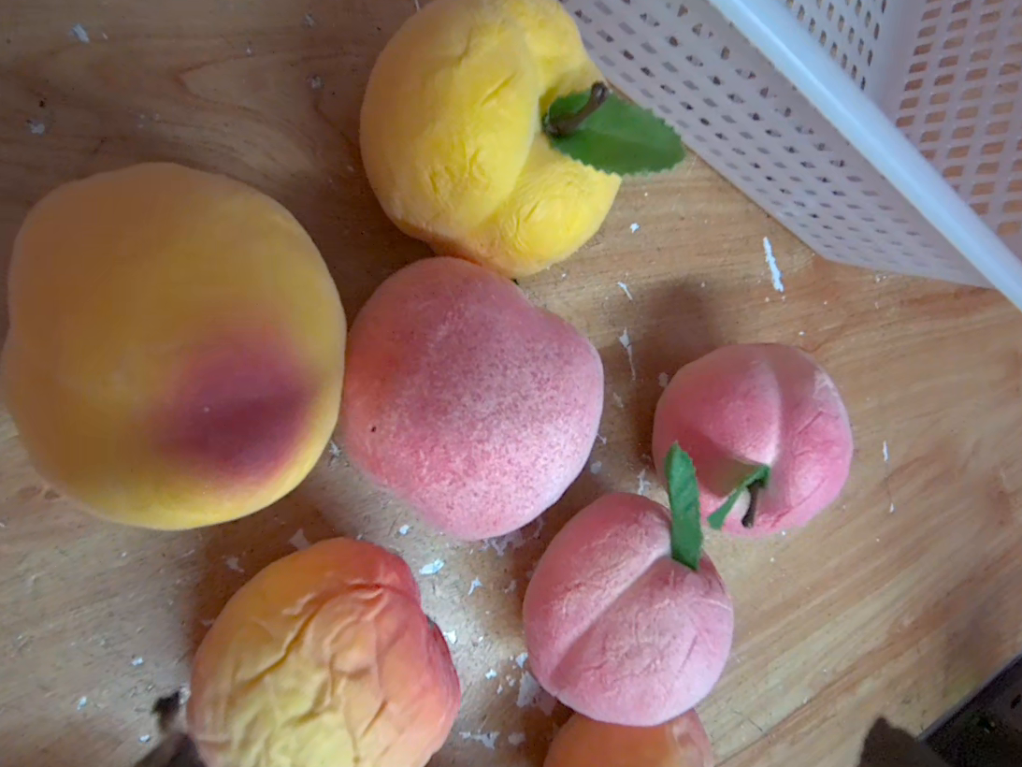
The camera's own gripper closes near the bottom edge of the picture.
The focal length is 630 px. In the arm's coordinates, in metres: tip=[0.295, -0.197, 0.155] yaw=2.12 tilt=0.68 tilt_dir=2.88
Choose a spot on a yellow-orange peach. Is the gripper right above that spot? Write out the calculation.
Yellow-orange peach: at (323, 690)
Where the gripper would land: (358, 613)
Gap right in the image: about -0.010 m
Gap up in the image: about -0.015 m
Image right, in the arm's axes = (cos(yaw), sin(yaw)) = (cos(2.12), sin(2.12)) = (-0.522, 0.853)
Image up, in the arm's axes = (-sin(yaw), cos(yaw)) = (-0.853, -0.522)
Move = gap right * image right + gap up * image up = -0.010 * (-0.522, 0.853) + (-0.015) * (-0.853, -0.522) = (0.018, -0.001) m
Goal = tip + move = (0.295, -0.197) + (0.018, -0.001) = (0.313, -0.198) m
Length of the move = sqrt(0.018^2 + (-0.001)^2) = 0.018 m
Lined up (within 0.02 m)? 0.018 < 0.02, so yes
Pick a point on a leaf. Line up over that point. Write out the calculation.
Leaf: at (679, 468)
Where the gripper would land: (358, 613)
Gap right in the image: about 0.104 m
Gap up in the image: about 0.030 m
Image right, in the arm's axes = (cos(yaw), sin(yaw)) = (cos(2.12), sin(2.12)) = (-0.522, 0.853)
Image up, in the arm's axes = (-sin(yaw), cos(yaw)) = (-0.853, -0.522)
Move = gap right * image right + gap up * image up = 0.104 * (-0.522, 0.853) + 0.030 * (-0.853, -0.522) = (-0.080, 0.073) m
Goal = tip + move = (0.295, -0.197) + (-0.080, 0.073) = (0.215, -0.124) m
Length of the move = sqrt((-0.080)^2 + 0.073^2) = 0.108 m
Already lined up (within 0.02 m)? 0.108 >= 0.02, so no
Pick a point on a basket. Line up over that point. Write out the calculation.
Basket: at (903, 86)
Where the gripper would land: (358, 613)
Gap right in the image: about 0.309 m
Gap up in the image: about 0.207 m
Image right, in the arm's axes = (cos(yaw), sin(yaw)) = (cos(2.12), sin(2.12)) = (-0.522, 0.853)
Image up, in the arm's axes = (-sin(yaw), cos(yaw)) = (-0.853, -0.522)
Move = gap right * image right + gap up * image up = 0.309 * (-0.522, 0.853) + 0.207 * (-0.853, -0.522) = (-0.338, 0.156) m
Goal = tip + move = (0.295, -0.197) + (-0.338, 0.156) = (-0.043, -0.041) m
Length of the move = sqrt((-0.338)^2 + 0.156^2) = 0.372 m
Already lined up (within 0.02 m)? 0.372 >= 0.02, so no
